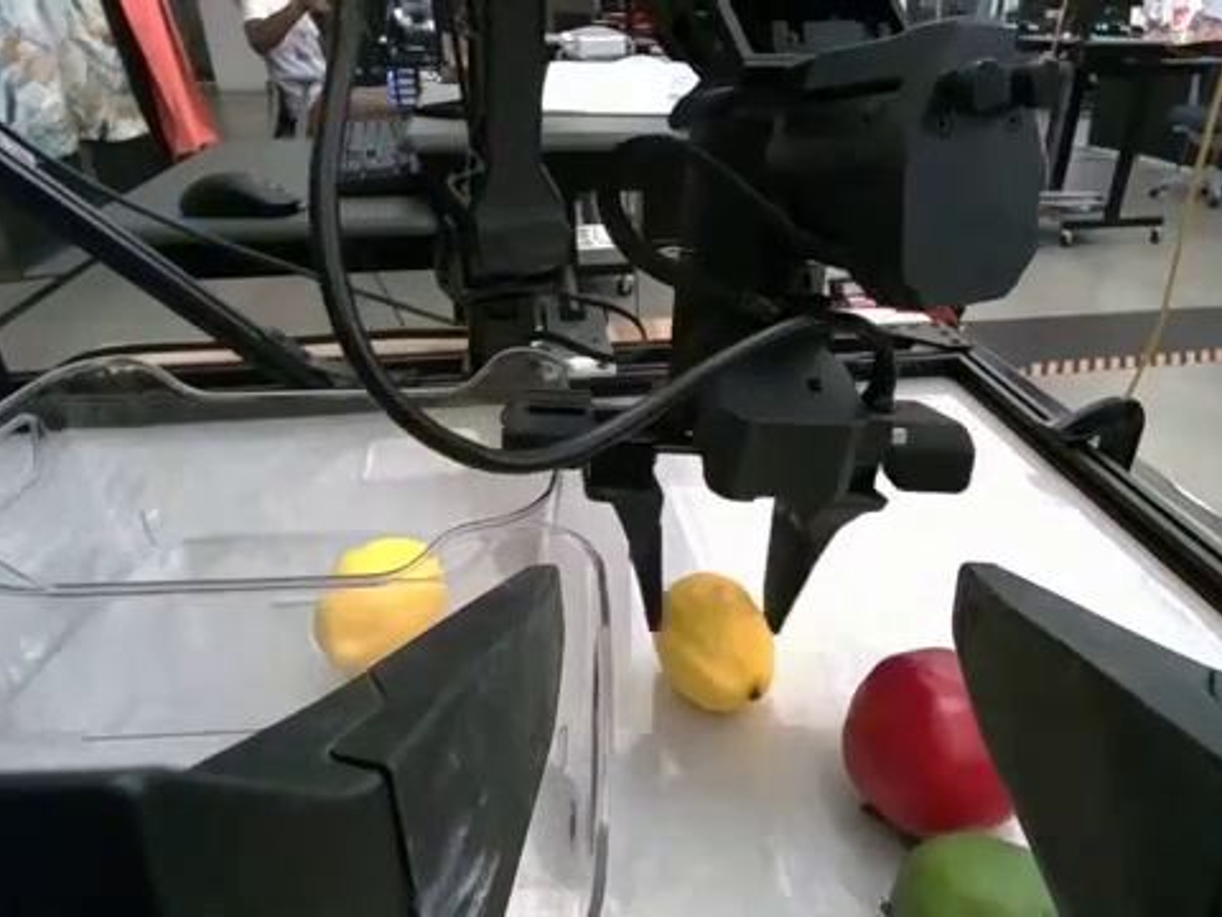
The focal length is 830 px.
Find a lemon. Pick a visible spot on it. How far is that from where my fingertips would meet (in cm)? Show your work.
Where the fingertips would meet: pixel (753, 606), depth ≈ 10.9 cm
Lemon: pixel (716, 638), depth ≈ 36.0 cm
Ahead = object depth - fingertip depth = 36.0 - 10.9 = 25.1 cm
Right of the fingertips ≈ 0.8 cm
Down from the fingertips ≈ 5.7 cm
Straight-line distance = sqrt(ahead^2 + right^2 + down^2) = sqrt(25.1^2 + 0.8^2 + 5.7^2) = 25.8 cm
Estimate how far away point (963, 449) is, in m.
0.335
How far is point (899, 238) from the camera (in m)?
0.231
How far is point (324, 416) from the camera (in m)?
0.561
